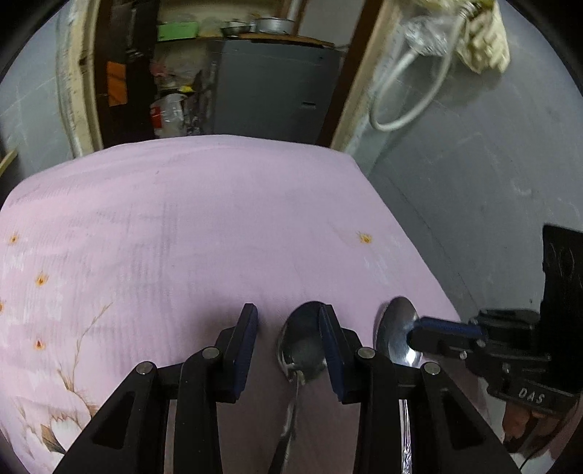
depth to point [346, 357] - 0.078 m.
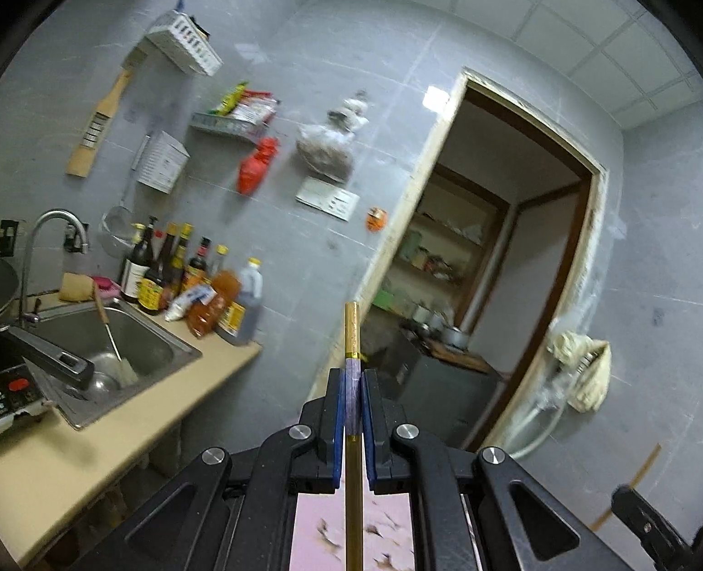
depth to point [551, 203] - 1.390 m.
